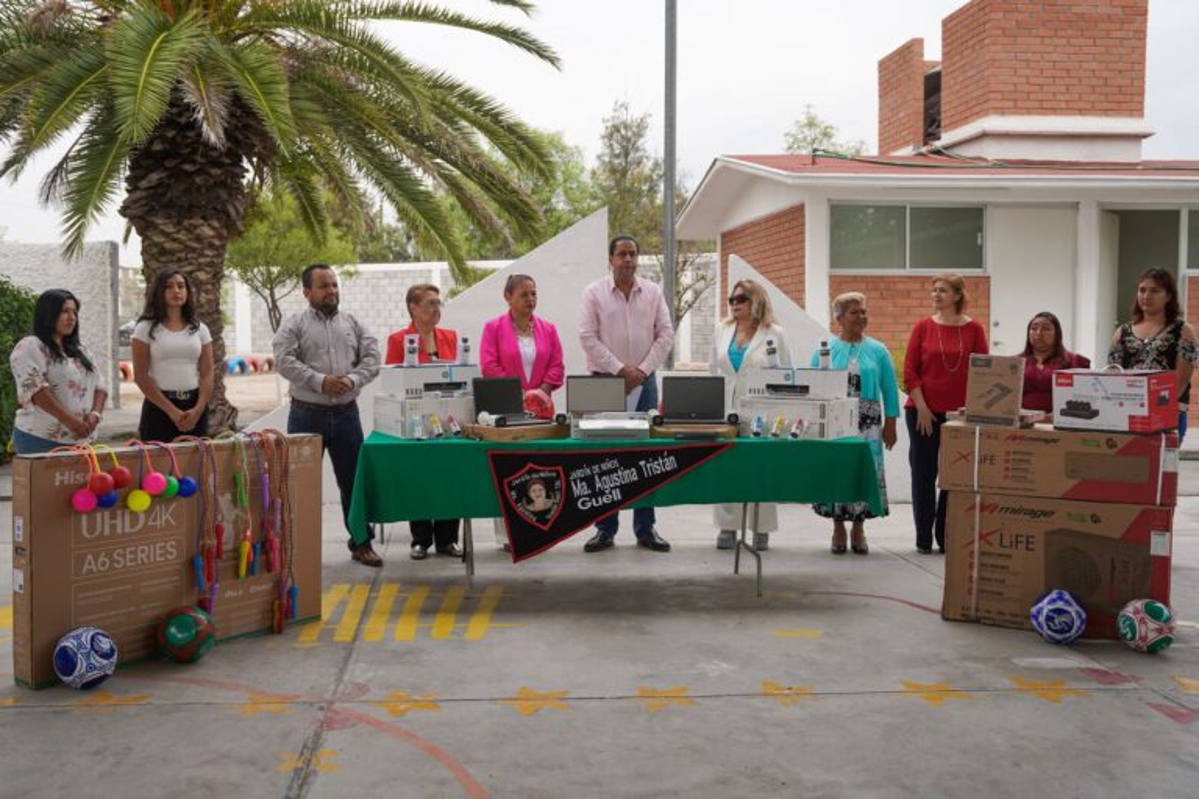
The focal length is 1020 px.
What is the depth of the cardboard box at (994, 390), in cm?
492.6
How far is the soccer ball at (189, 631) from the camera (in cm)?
420.3
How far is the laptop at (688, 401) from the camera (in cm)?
535.5
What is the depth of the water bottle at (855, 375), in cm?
631.2
